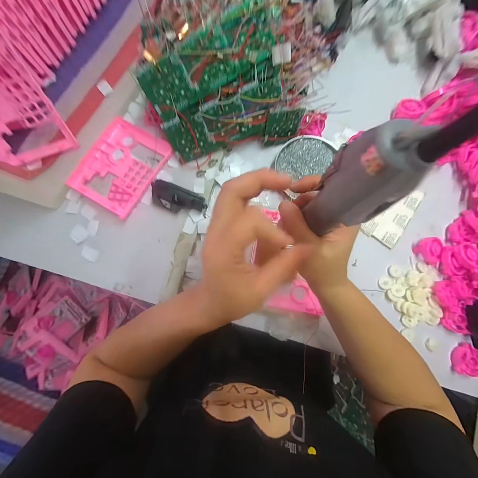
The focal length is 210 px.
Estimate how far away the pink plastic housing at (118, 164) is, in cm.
40.1
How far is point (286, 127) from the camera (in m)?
0.402
